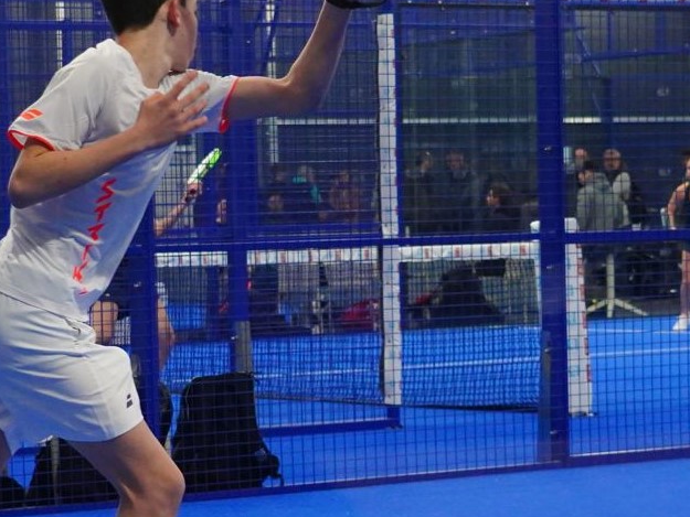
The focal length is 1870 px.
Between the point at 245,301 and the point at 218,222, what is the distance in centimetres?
89

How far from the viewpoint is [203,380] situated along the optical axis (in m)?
8.32

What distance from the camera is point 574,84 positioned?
14.0m

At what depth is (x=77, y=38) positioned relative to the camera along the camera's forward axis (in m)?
13.5

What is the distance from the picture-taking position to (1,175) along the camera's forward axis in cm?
1228

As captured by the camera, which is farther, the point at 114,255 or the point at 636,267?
the point at 636,267

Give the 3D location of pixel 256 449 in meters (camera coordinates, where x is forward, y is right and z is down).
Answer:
(8.48, -0.39, 0.86)

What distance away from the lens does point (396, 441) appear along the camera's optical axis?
32.2ft

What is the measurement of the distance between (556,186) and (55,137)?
4687mm

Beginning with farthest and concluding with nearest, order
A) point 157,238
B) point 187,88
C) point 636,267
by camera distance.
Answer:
point 636,267, point 157,238, point 187,88

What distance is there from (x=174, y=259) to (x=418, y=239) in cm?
151

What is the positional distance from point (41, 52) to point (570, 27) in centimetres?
464

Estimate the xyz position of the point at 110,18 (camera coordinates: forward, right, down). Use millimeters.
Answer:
(4487, -550, -569)

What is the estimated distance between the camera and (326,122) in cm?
1002

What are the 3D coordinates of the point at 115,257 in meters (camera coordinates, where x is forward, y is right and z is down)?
(4.46, -0.54, 0.00)

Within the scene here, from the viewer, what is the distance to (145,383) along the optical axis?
26.6ft

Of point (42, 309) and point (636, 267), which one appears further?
point (636, 267)

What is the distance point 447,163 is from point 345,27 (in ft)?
27.9

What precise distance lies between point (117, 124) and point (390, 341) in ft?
19.0

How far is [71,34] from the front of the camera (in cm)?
1257

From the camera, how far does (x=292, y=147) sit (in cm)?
1384

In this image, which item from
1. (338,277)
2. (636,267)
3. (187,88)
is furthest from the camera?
(636,267)

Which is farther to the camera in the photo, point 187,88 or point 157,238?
point 157,238
